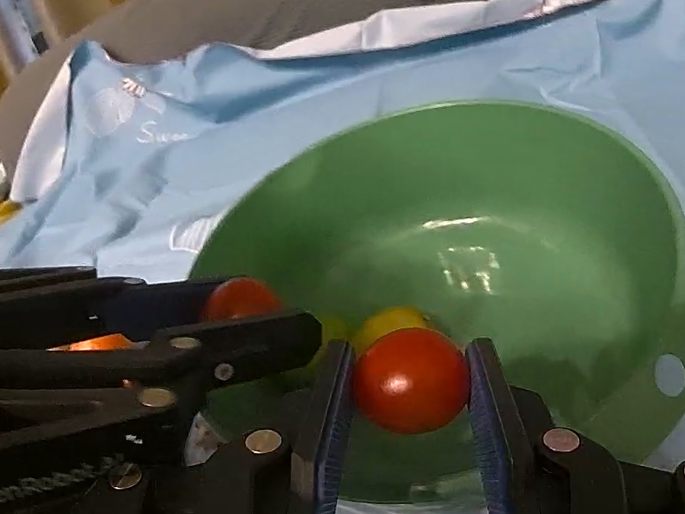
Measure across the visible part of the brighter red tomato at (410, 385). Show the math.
True span: about 2.6 cm
Edge pixels: (410, 327), (410, 434)
Apparent span = 434 - 327 = 107 px
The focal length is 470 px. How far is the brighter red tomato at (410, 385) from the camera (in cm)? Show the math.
Depth = focal length * true span / apparent span = 470 * 2.6 / 107 = 11.4 cm
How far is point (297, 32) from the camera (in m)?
0.53
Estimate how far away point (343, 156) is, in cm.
25.8
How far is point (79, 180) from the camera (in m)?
0.52
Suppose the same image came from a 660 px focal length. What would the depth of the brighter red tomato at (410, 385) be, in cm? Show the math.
Depth = focal length * true span / apparent span = 660 * 2.6 / 107 = 16.0 cm
